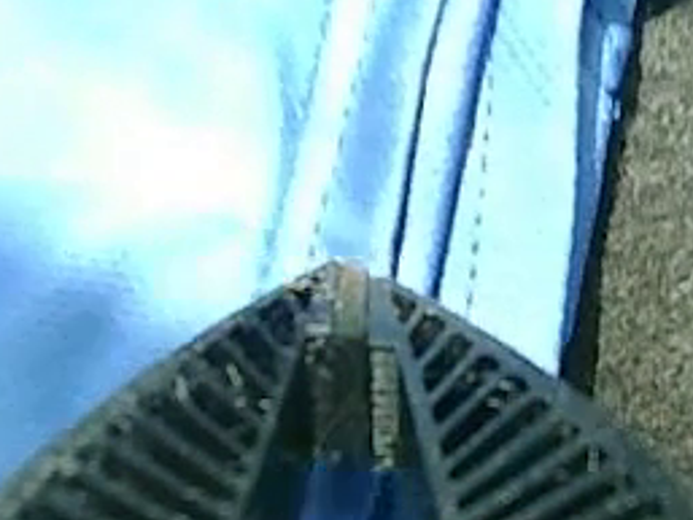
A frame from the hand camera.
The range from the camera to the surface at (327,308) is 12.5 cm.
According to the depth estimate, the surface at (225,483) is 10.0 cm from the camera.
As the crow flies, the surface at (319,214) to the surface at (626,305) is 4.1 cm.
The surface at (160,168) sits 14.9 cm from the camera.
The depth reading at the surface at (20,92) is 15.3 cm.
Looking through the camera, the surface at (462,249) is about 14.2 cm away.
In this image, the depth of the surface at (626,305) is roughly 15.2 cm.
